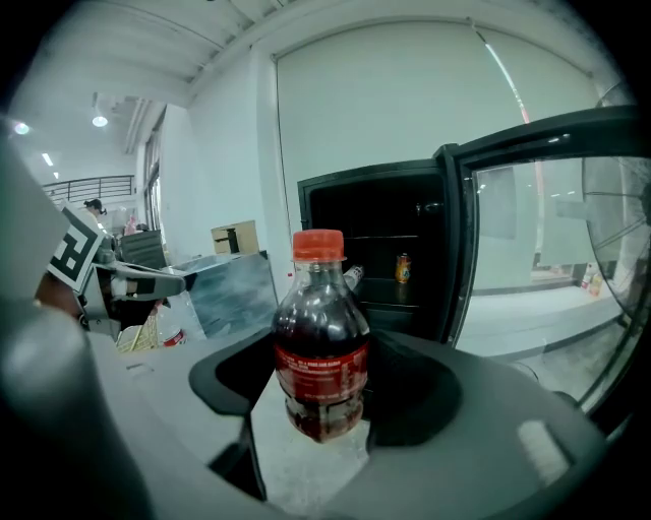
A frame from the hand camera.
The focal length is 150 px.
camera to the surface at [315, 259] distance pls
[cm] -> 7.0
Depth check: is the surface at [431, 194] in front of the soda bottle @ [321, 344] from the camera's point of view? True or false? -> false
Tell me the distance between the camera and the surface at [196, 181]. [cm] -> 114.6
